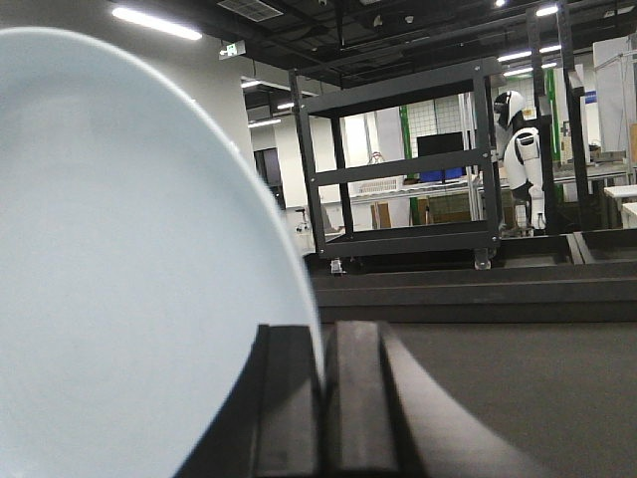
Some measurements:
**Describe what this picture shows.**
A large, smooth, pale rounded object fills the left side of the view, with blurry dark shapes at the bottom and dark metal racks and a black-and-white humanoid robot in an indoor workspace behind.

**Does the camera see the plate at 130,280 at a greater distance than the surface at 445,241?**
no

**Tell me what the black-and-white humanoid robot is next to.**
It is next to a dark metal rack.

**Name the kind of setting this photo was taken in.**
It is an indoor workshop or lab with bright ceiling lights.

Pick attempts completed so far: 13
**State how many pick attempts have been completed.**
13 pick attempts

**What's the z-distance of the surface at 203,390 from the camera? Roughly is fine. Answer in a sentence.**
The scene depth at the surface at 203,390 is 15 cm.

